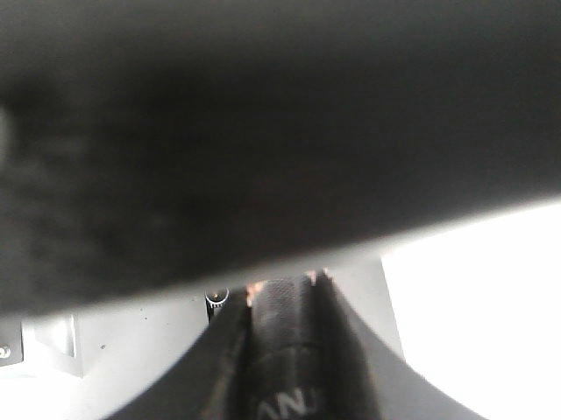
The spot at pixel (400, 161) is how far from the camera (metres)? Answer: I'd say 0.129 metres.
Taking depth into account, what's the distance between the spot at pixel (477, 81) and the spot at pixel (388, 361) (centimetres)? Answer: It comes to 9.7 centimetres.
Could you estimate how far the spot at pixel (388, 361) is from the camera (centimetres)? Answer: 7.6 centimetres.
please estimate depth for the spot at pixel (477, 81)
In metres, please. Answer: 0.134 metres or so.
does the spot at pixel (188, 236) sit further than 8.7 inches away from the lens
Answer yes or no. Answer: no
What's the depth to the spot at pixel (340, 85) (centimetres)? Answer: Estimated at 12.7 centimetres.
